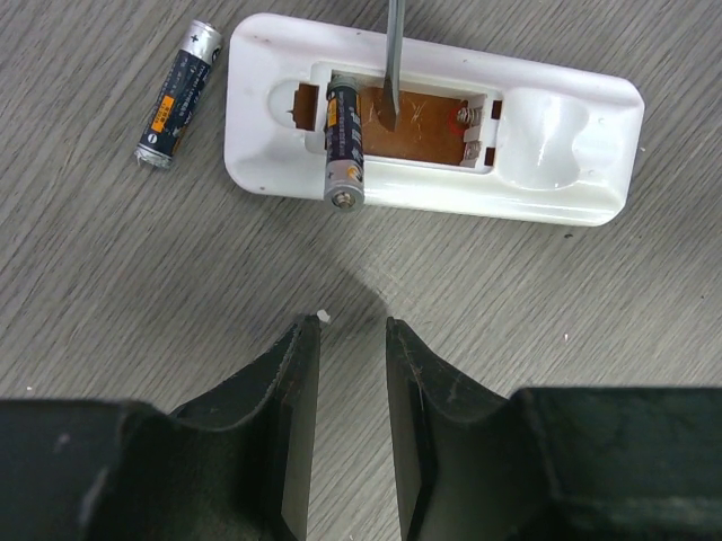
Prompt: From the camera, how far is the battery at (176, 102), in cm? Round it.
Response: 12 cm

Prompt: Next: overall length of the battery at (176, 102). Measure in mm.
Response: 42 mm

